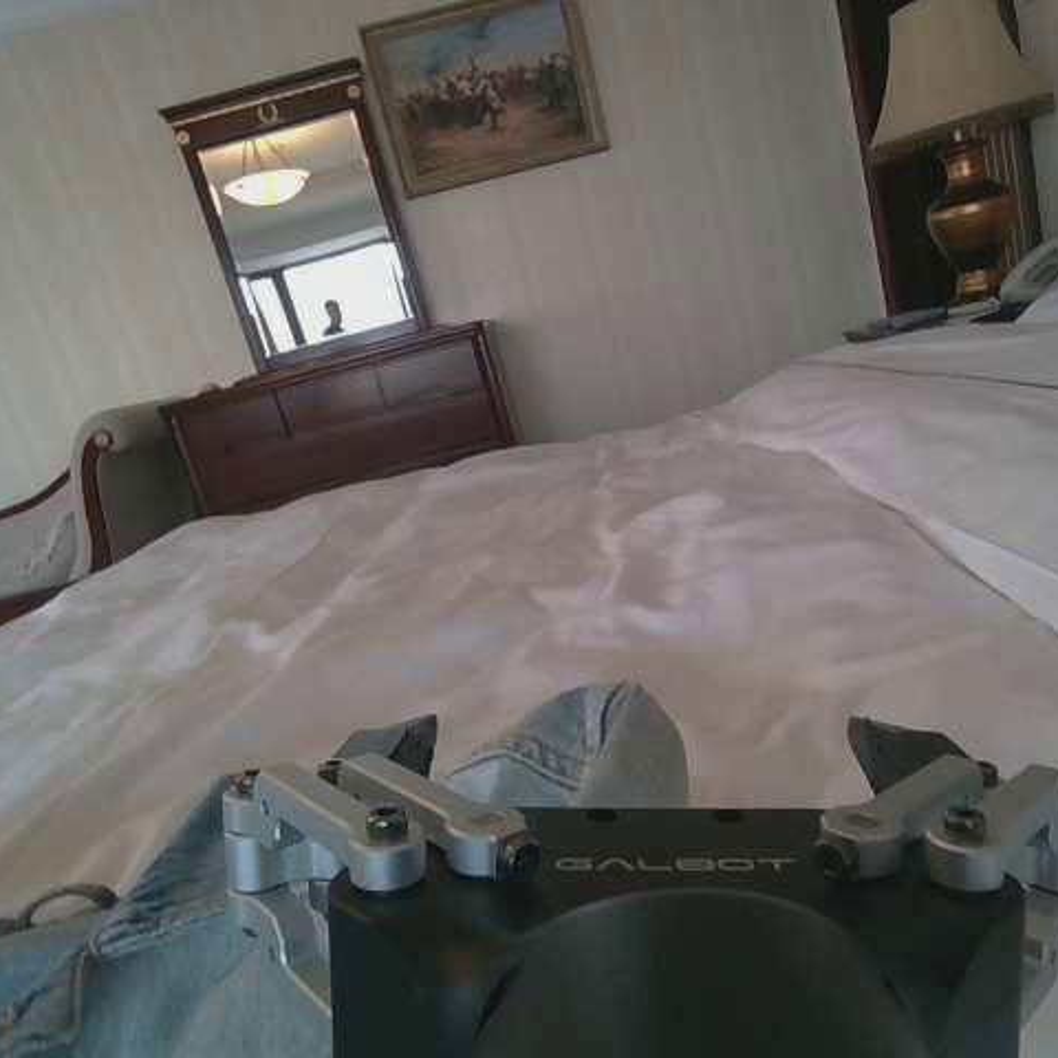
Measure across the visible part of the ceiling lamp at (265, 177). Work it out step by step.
Physical size ≈ 22.2 cm
Endpoints: (242, 165), (297, 193)
Size in the image = √((297 - 242)² + (193 - 165)²) = 62 px
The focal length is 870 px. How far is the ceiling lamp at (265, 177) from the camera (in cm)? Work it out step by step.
Depth = focal length × physical size / size in the image = 870 × 22.2 / 62 = 311.5 cm
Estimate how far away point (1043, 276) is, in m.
1.871
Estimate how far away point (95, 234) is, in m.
3.247
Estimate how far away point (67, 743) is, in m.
0.620
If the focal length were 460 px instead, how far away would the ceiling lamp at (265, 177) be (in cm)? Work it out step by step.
Depth = focal length × physical size / size in the image = 460 × 22.2 / 62 = 164.7 cm
